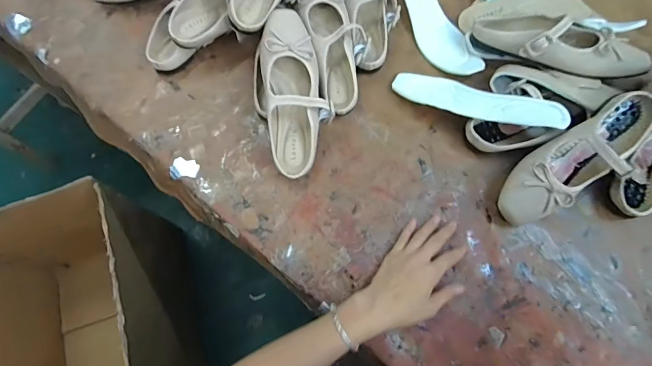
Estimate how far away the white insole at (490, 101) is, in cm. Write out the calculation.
Opposite edges: (391, 83), (571, 123)
Physical size ≈ 27.2 cm
Size in the image = sqrt((571 - 391)^2 + (123 - 83)^2) = 184 px
Focal length ≈ 370 px
Depth = focal length * physical size / size in the image = 370 * 27.2 / 184 = 54.7 cm
